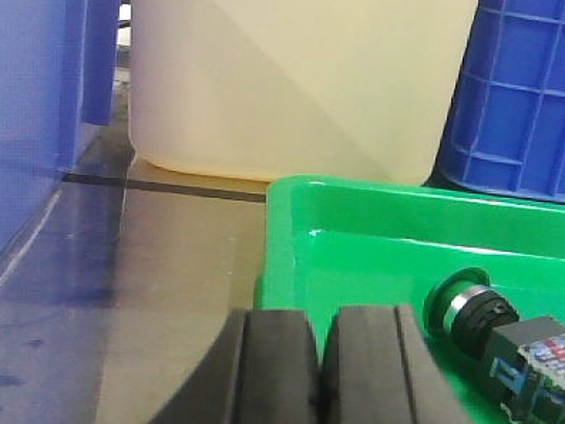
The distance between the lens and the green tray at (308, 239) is 405 millimeters.
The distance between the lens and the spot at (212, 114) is 461 millimeters.
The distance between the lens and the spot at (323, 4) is 432 millimeters.
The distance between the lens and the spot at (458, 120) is 524 millimeters.
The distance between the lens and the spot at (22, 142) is 346 millimeters.
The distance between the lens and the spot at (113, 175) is 463 millimeters.
